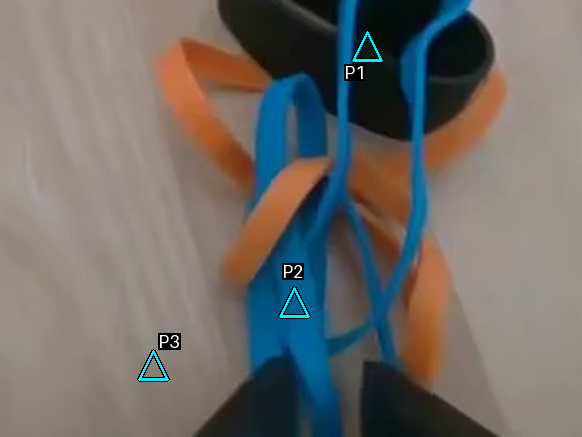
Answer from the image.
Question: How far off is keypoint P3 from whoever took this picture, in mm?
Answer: about 121mm

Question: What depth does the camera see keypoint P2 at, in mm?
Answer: about 110mm

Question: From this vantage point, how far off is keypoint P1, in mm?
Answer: about 117mm

